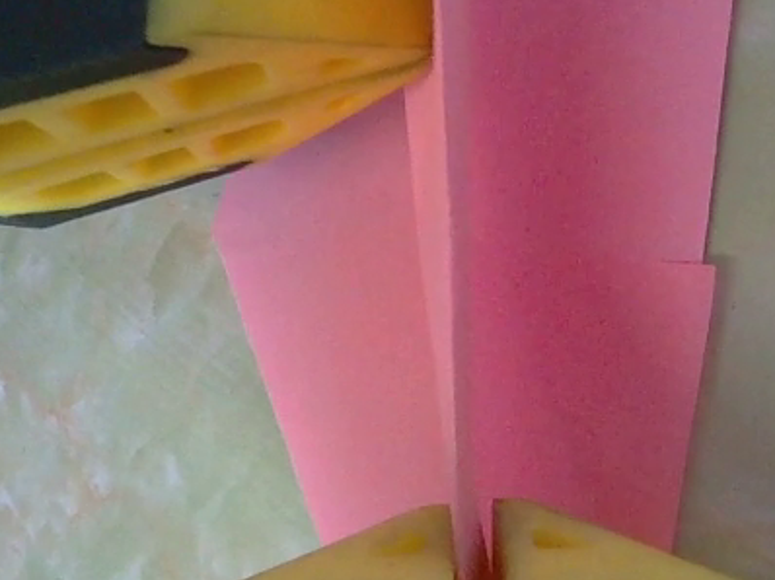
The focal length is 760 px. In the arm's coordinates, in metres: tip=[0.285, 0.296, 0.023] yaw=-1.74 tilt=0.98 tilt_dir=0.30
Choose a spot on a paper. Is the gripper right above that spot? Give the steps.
Paper: at (470, 281)
Where the gripper would land: (525, 540)
Error right in the picture: about -0.008 m
Error up in the picture: about 0.038 m
Picture right, in the arm's axes = (cos(yaw), sin(yaw)) = (cos(-1.74), sin(-1.74)) = (-0.168, -0.986)
Picture up, in the arm's axes = (-sin(yaw), cos(yaw)) = (0.986, -0.168)
Move = error right * picture right + error up * picture up = -0.008 * (-0.168, -0.986) + 0.038 * (0.986, -0.168) = (0.039, 0.002) m
Target = tip + move = (0.285, 0.296) + (0.039, 0.002) = (0.324, 0.298) m
Distance to move = sqrt(0.039^2 + 0.002^2) = 0.039 m
Lined up (within 0.02 m)? 0.039 >= 0.02, so no
